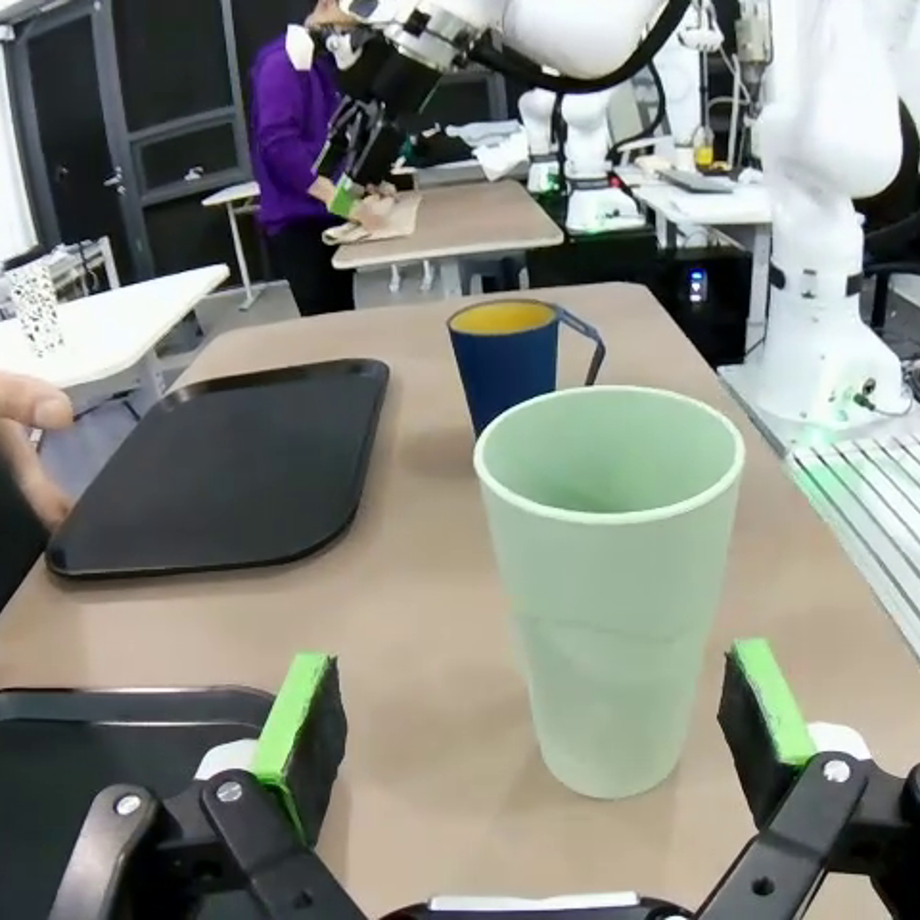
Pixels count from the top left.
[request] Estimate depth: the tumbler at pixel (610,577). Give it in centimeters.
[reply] approximately 20.2 centimeters
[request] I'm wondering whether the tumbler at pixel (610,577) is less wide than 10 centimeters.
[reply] yes
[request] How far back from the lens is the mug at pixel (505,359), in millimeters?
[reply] approximately 453 millimeters
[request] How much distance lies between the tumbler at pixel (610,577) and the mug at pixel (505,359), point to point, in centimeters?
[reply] approximately 27.5 centimeters
